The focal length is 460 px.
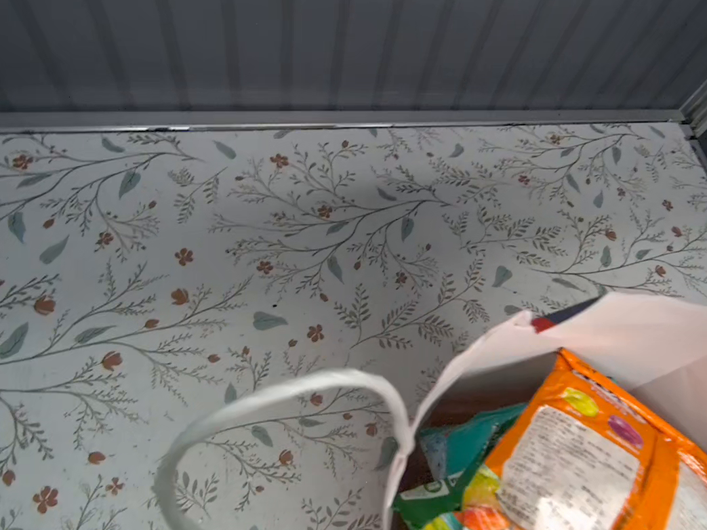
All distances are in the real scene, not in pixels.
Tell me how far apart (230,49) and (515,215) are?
1.167 ft

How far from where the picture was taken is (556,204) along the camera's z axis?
0.561 metres

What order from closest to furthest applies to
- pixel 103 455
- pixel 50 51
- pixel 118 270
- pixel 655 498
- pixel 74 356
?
pixel 655 498 → pixel 103 455 → pixel 74 356 → pixel 118 270 → pixel 50 51

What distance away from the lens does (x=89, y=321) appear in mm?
414

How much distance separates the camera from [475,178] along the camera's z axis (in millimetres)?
559

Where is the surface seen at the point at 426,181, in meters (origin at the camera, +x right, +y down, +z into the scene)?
(0.089, -0.089, 0.545)

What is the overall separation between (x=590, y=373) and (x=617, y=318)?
0.126 ft

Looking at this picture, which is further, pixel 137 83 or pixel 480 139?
pixel 480 139

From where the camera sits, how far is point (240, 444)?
381 millimetres

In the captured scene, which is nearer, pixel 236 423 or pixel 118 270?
pixel 236 423

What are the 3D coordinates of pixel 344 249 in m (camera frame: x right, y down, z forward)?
(-0.007, -0.013, 0.485)

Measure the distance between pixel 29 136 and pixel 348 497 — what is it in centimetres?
44.5

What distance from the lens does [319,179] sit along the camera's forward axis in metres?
0.522

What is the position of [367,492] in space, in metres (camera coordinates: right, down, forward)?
(0.013, 0.183, 0.374)

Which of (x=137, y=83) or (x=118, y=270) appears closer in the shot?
(x=118, y=270)

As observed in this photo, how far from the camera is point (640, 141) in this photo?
641 mm

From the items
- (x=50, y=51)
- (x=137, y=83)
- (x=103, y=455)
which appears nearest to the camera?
(x=103, y=455)

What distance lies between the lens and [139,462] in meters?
0.365

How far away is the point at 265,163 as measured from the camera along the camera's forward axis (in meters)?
0.521

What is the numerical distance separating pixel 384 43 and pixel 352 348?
32.4cm

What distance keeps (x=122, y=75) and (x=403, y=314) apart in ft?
1.216

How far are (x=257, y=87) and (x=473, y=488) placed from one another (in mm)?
493

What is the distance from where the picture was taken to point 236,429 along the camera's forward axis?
38.6cm
